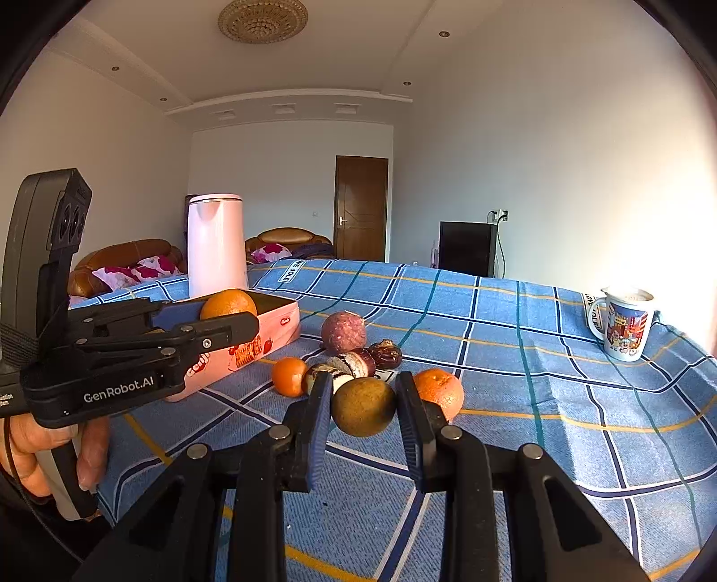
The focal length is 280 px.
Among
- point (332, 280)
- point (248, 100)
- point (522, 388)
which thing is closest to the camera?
point (522, 388)

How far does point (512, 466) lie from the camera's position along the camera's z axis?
62 millimetres

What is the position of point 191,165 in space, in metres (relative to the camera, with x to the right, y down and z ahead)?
(-2.918, -2.449, 3.578)

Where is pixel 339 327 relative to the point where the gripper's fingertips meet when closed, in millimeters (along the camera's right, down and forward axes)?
(-23, -16, 154)

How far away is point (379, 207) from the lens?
4448mm

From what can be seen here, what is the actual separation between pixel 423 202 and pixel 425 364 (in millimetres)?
3105

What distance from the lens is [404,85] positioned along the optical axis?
2.632 m

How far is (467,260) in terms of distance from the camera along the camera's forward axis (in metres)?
1.802

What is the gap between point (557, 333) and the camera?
0.361m

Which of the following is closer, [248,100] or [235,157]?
[248,100]

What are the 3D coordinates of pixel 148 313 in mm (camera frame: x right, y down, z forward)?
(-141, 3, 142)

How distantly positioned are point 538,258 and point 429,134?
216.8cm

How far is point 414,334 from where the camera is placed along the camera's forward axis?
1.201 ft

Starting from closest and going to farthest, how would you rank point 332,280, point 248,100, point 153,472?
point 153,472 → point 332,280 → point 248,100

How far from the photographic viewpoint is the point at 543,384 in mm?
226

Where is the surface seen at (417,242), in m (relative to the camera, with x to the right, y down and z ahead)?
(0.687, -0.813, 3.285)

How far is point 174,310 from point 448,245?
216.6 cm

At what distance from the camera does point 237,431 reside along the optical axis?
0.172 meters

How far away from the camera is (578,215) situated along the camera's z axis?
37.88 inches

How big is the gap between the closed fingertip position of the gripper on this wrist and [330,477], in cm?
7.0

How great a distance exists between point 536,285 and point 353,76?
3549mm

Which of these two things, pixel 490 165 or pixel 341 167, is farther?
pixel 341 167

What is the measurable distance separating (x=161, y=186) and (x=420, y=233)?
3754mm

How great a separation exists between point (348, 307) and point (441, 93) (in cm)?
296.0

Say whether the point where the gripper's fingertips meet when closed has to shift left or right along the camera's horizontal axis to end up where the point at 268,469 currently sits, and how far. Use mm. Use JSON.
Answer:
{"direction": "left", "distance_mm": 25}

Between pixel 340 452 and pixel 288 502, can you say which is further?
pixel 340 452

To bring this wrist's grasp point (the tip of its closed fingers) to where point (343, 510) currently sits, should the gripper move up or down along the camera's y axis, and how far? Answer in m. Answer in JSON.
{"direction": "down", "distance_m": 0.074}
